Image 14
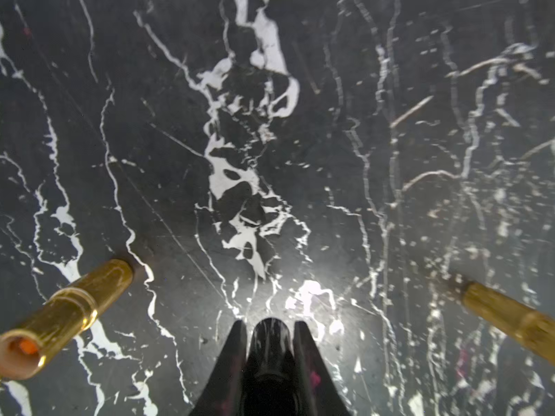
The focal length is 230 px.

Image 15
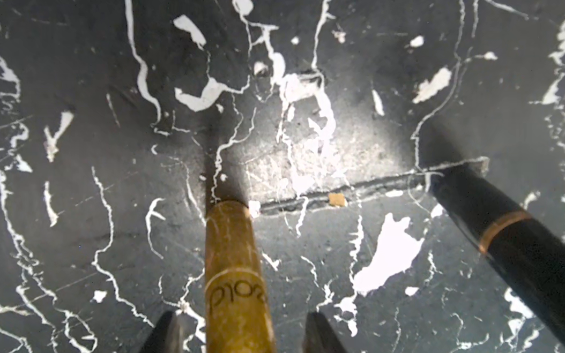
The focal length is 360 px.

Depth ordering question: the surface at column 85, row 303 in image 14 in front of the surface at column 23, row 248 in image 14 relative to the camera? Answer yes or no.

Yes

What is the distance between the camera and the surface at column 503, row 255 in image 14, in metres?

0.16 meters

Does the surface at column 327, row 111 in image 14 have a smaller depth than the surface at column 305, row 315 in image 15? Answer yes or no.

Yes

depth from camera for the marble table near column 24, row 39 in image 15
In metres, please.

0.10 meters

